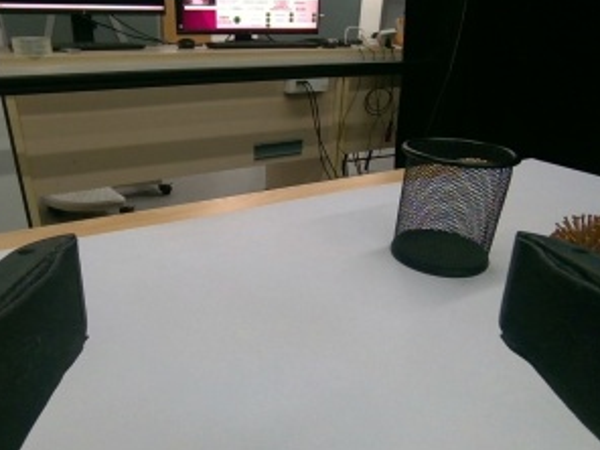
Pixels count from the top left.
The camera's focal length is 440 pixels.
Would you need to subtract from the cup's x-coordinate to reach the centre's x?
Options: no | yes
yes
Want the cup farther from the image centre? Push it from which side, right or left?
Options: left | right
left
